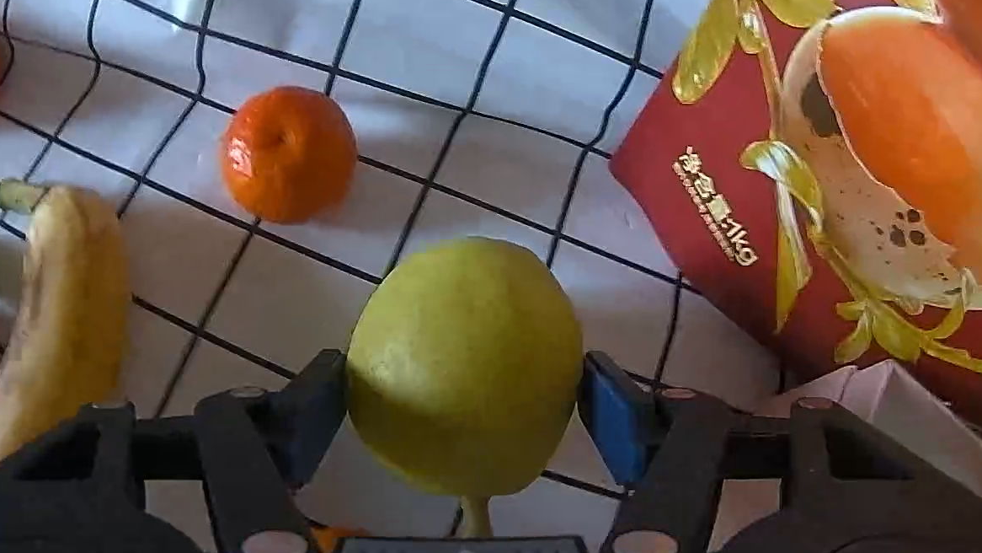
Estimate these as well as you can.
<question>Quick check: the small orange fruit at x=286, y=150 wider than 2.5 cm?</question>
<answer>Yes</answer>
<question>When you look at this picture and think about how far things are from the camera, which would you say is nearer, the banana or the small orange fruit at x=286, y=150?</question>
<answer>The banana</answer>
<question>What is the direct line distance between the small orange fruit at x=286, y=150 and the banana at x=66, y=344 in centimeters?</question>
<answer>8.3 cm</answer>
